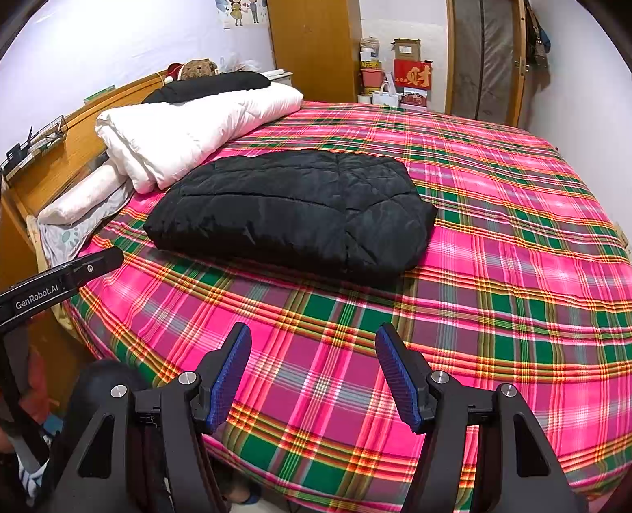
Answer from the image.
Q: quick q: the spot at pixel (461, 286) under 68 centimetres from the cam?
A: yes
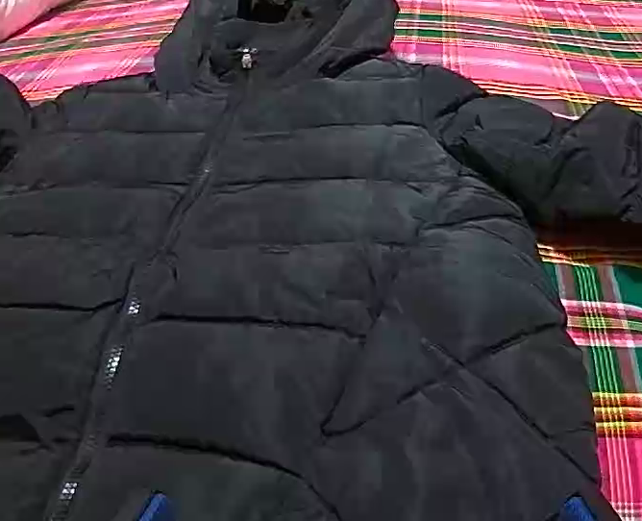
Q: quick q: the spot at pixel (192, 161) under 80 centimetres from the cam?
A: yes
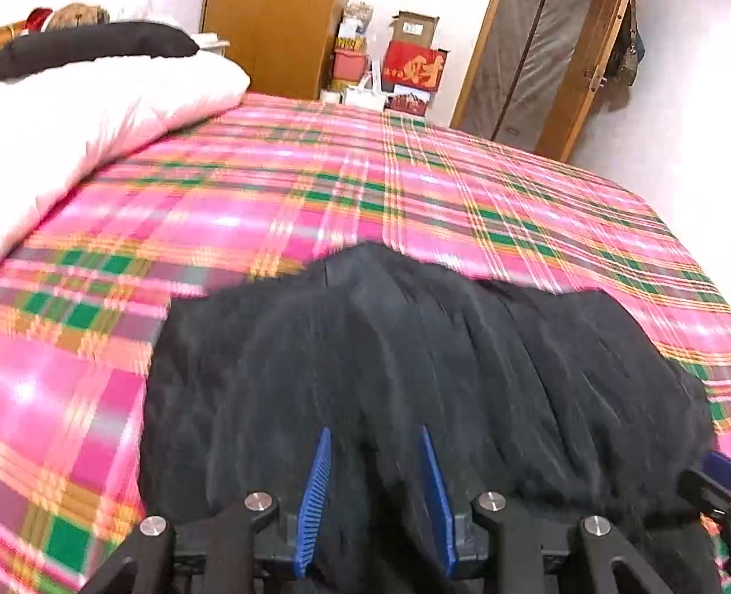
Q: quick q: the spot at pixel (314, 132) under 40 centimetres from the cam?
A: no
